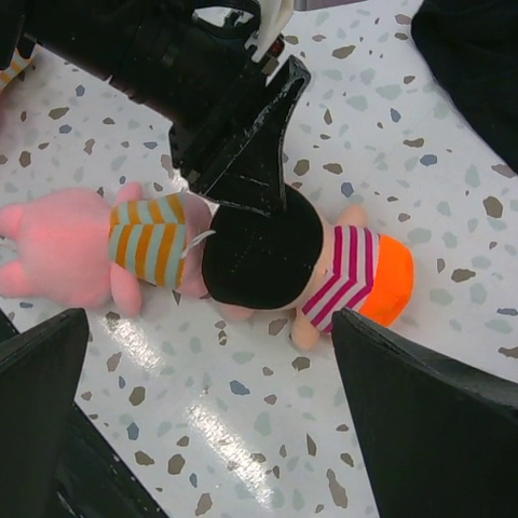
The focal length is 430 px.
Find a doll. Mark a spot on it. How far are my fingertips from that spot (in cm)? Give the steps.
Where the fingertips would meet: pixel (207, 316), depth ~ 14.9 cm
Doll: pixel (287, 259), depth ~ 32.3 cm
Forward = object depth - fingertip depth = 32.3 - 14.9 = 17.4 cm
Right of the fingertips ~ 5.9 cm
Down from the fingertips ~ -2.2 cm
Total distance = sqrt(forward**2 + right**2 + down**2) = sqrt(17.4**2 + 5.9**2 + (-2.2)**2) = 18.5 cm
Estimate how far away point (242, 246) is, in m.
0.326
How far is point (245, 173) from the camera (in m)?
0.279
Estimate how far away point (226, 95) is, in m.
0.240
